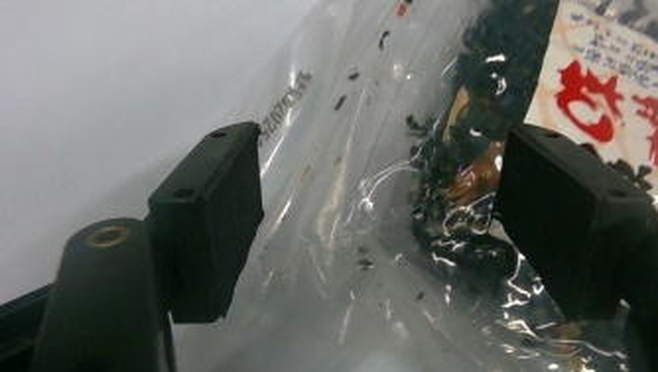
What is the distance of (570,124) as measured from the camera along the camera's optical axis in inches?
4.93

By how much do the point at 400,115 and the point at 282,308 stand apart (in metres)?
0.063

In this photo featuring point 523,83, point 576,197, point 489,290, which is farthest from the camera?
point 523,83

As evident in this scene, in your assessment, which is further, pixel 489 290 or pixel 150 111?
pixel 150 111

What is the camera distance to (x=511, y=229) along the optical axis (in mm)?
106

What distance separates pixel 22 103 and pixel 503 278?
0.140 meters

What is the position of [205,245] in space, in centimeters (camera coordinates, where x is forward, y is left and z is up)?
(7.6, 2.1, -1.0)

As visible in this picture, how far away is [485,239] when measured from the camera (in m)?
0.109

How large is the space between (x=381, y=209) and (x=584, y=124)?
71 millimetres

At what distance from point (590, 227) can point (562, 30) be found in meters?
0.101

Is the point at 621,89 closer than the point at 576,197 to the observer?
No

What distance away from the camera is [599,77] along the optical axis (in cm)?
13.6

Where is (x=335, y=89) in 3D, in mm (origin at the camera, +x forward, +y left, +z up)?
(130, -2, 29)

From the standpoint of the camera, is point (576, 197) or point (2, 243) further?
point (2, 243)

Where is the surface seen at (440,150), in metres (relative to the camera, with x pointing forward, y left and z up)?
(0.118, -0.031, 0.010)

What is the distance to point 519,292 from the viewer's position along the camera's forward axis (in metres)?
0.106

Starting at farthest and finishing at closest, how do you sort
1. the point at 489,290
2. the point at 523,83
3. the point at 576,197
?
the point at 523,83 → the point at 489,290 → the point at 576,197

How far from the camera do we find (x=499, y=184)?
0.112m

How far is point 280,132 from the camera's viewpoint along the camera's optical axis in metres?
0.128

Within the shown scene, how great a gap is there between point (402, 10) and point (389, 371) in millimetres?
113

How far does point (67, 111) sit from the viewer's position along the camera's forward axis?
0.126 metres

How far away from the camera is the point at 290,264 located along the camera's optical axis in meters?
0.115

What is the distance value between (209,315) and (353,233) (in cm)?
4.4
